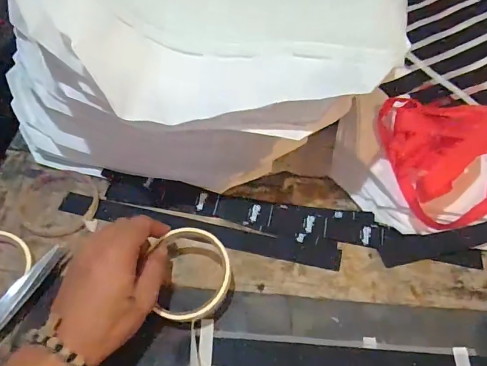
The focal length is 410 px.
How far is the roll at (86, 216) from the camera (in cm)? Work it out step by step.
Edge pixels: (19, 205), (98, 205)
Real size ≈ 8.8 cm
Size in pixels = 98 - 19 = 79 px
Depth = focal length · real size / size in pixels = 410 · 8.8 / 79 = 45.7 cm
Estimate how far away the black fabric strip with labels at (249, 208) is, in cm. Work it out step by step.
Edge pixels: (107, 189), (400, 236)
Real size ≈ 33.6 cm
Size in pixels = √((400 - 107)² + (236 - 189)²) = 297 px
Depth = focal length · real size / size in pixels = 410 · 33.6 / 297 = 46.4 cm
